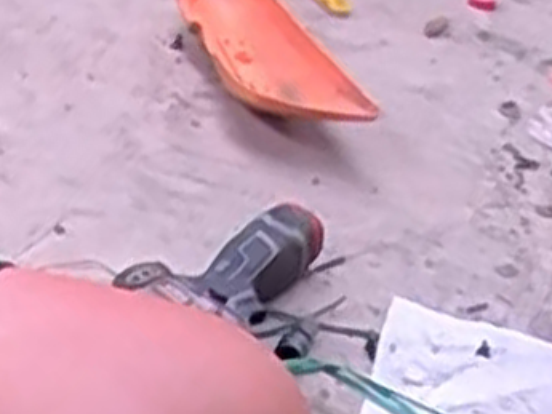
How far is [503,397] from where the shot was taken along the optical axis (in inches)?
33.74

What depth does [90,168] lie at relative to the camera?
100.7cm

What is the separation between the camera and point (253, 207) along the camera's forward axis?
99.6cm

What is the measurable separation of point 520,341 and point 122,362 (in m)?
0.56

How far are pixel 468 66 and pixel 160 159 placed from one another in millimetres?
376

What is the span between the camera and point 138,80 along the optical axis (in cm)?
116.8

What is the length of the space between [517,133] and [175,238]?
0.40 m

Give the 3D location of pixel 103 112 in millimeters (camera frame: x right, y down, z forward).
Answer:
(-162, -89, 1108)

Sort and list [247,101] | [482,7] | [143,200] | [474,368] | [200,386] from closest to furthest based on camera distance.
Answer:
[200,386]
[474,368]
[143,200]
[247,101]
[482,7]

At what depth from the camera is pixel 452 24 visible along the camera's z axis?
52.58 inches

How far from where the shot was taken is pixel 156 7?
1.24m

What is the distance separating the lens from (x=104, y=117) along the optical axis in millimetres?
1102

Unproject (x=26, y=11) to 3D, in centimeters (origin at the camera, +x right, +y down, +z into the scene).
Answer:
(-26.7, -20.9, 125.6)

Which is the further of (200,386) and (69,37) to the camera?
(69,37)

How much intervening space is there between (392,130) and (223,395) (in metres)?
0.76

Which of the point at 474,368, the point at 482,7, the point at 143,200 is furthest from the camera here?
the point at 482,7

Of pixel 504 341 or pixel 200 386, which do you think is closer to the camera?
pixel 200 386

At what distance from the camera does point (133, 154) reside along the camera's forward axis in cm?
104.8

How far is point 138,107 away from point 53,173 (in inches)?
5.86

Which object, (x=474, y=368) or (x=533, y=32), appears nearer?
(x=474, y=368)

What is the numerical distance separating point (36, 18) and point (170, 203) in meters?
0.36

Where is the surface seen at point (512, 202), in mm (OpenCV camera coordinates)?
(211, -4, 1073)

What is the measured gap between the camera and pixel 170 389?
0.40 metres
